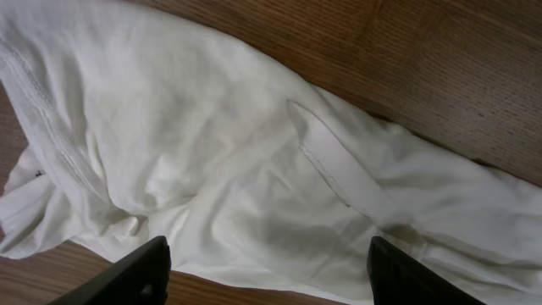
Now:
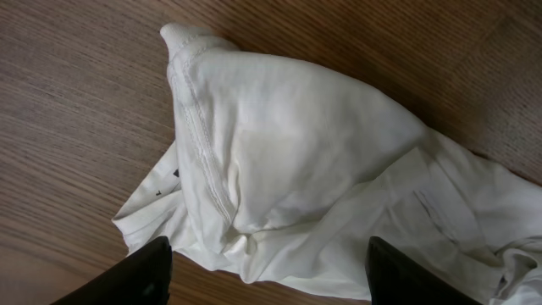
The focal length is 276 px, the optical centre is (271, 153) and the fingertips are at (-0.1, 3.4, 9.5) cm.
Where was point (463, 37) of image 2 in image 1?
[357, 8]
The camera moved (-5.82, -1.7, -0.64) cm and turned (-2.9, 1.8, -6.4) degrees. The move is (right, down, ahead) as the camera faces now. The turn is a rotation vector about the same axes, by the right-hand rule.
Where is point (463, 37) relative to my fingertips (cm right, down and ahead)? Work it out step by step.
Match in image 1: (357, 8)
Lens distortion: small
With the camera's turn undone = (357, 8) rotated by (2.9, -1.8, 6.4) degrees = (366, 2)
Parallax in x = 366 - 463 = -97 px
Pixels from centre = 366 - 271 = 95 px
Depth = (focal length * move right - pixels from centre * move ahead) / parallax = (276 * (-5.82) - 95 * (-0.64)) / (-97) = (-1606.32 - (-60.8)) / (-97) = -1545.52 / (-97) = 15.9 cm
Right of the camera ~ 11.2 cm
Down from the camera ~ -6.8 cm
Offset = (right, down, depth) - fingertips = (11.2, -6.8, 15.9) - (-0.1, 3.4, 9.5) = (11.3, -10.2, 6.4) cm
Between the fingers? no
